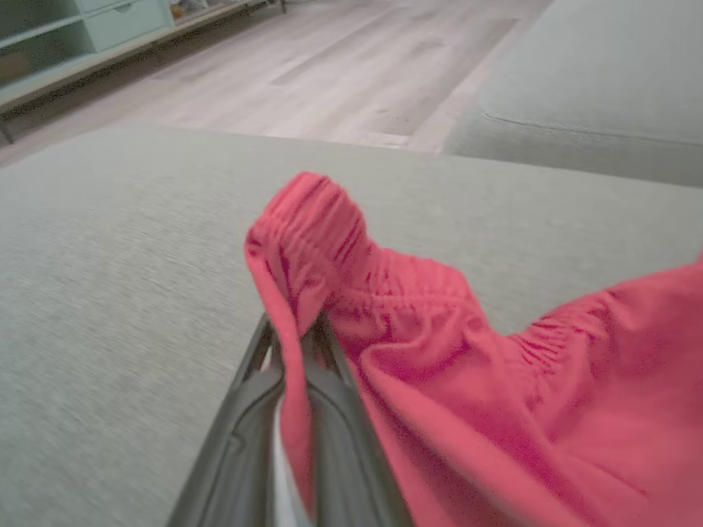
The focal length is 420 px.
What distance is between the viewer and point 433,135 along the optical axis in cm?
113.6

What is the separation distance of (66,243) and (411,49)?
1768 millimetres

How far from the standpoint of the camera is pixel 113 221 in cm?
24.1

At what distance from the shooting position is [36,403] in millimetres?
141

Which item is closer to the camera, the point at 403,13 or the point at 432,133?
the point at 432,133

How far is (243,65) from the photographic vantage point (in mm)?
1888

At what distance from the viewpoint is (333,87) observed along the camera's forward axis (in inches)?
59.38

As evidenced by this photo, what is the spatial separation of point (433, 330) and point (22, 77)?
7.015 feet

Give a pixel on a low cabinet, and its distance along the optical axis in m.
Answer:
(69, 25), 1.639 m

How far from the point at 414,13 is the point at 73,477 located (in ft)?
8.162

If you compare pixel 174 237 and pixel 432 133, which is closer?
pixel 174 237

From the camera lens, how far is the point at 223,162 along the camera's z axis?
30.5 centimetres

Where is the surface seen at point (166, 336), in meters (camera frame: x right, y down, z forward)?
(-0.077, 0.030, 0.162)

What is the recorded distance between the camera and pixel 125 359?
15.4cm

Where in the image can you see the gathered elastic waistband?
(330,234)

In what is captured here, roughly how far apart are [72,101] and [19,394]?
7.169ft

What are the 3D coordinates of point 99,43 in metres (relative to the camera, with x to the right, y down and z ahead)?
(-1.091, -0.966, 1.695)

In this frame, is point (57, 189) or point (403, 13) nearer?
point (57, 189)

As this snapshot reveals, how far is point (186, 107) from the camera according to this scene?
5.046 feet
